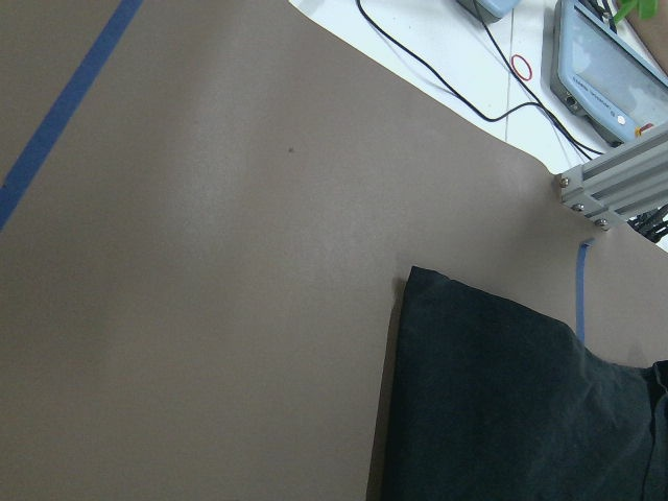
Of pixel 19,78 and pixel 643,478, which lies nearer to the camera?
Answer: pixel 19,78
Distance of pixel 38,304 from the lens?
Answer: 21.6 centimetres
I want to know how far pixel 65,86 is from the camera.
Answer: 25.3 centimetres
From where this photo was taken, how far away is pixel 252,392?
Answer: 25.1 centimetres
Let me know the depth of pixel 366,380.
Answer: 28.6 centimetres
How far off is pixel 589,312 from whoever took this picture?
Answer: 41.1 centimetres
